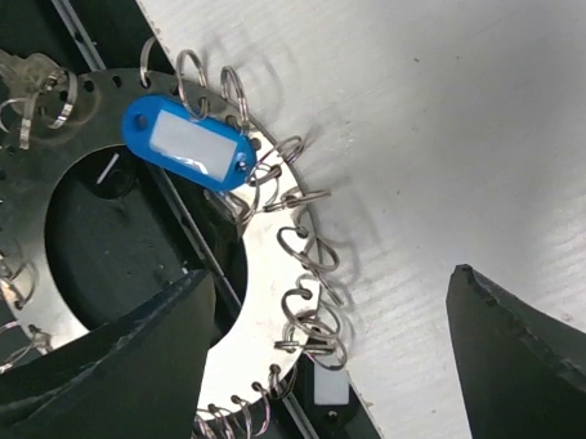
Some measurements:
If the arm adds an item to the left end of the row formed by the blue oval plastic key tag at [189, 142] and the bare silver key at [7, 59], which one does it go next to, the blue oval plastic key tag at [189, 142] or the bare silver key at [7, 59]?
the bare silver key
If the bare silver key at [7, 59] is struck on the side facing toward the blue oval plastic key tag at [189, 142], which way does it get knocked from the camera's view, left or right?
left
